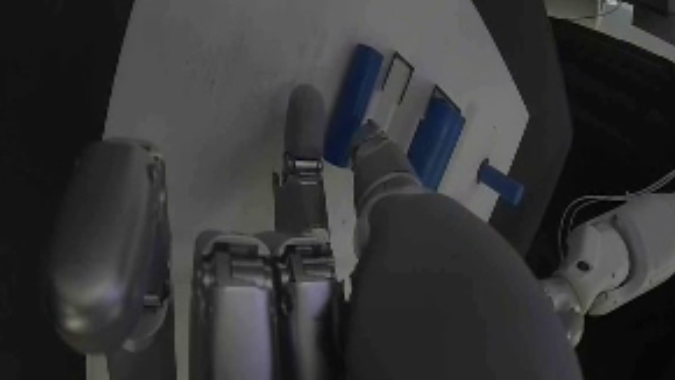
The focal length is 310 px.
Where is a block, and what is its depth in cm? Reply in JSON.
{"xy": [438, 134], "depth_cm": 17.4}
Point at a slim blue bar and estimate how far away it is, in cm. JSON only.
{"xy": [359, 101], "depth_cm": 14.5}
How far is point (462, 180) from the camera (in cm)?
26.2
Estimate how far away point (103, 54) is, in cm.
8.4
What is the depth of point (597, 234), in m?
0.355
